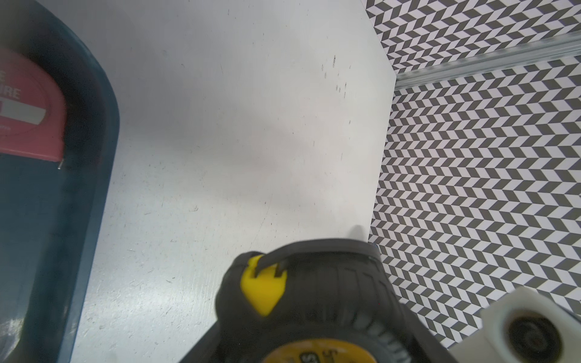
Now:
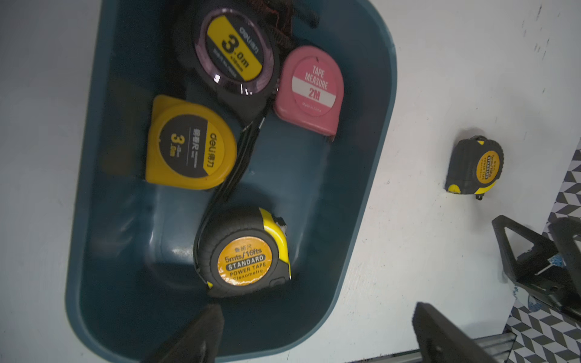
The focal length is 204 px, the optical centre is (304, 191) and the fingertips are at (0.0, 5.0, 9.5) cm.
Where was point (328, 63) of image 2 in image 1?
[17, 64]
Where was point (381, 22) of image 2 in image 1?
[60, 27]
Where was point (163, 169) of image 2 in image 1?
out of view
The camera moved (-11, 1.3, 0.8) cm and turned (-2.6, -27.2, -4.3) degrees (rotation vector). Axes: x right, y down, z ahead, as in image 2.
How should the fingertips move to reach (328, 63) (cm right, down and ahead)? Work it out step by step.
Same point in image 1: (17, 64)
Lens distortion: small
Without the rotation = (17, 64) rotated by (2.6, 27.2, 4.3) degrees = (201, 87)
Disparity in x = 201 - 328 = -127 px
Pixels from centre = 201 - 304 = -103 px
Depth = (focal length * move right - pixels from centre * move ahead) / disparity = (204 * (-11) - (-103) * 0.8) / (-127) = (-2244 - (-82.4)) / (-127) = -2161.6 / (-127) = 17.0 cm
Right of the camera ~ 2.0 cm
Down from the camera ~ -10.1 cm
Offset = (right, down, depth) - fingertips = (2.0, -10.1, 17.0) - (0.0, 5.0, 9.5) = (2.0, -15.1, 7.5) cm
Is that point where the fingertips would close? no
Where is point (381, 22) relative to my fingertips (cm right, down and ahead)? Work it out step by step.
Same point in image 1: (60, 27)
Lens distortion: small
Without the rotation = (60, 27) rotated by (2.6, 27.2, 4.3) degrees = (222, 54)
Disparity in x = 222 - 381 = -159 px
Pixels from centre = 222 - 304 = -82 px
Depth = (focal length * move right - pixels from centre * move ahead) / disparity = (204 * (-11) - (-82) * 0.8) / (-159) = (-2244 - (-65.6)) / (-159) = -2178.4 / (-159) = 13.7 cm
Right of the camera ~ 5.2 cm
Down from the camera ~ -10.7 cm
Offset = (right, down, depth) - fingertips = (5.2, -10.7, 13.7) - (0.0, 5.0, 9.5) = (5.2, -15.7, 4.2) cm
Is that point where the fingertips would close? no
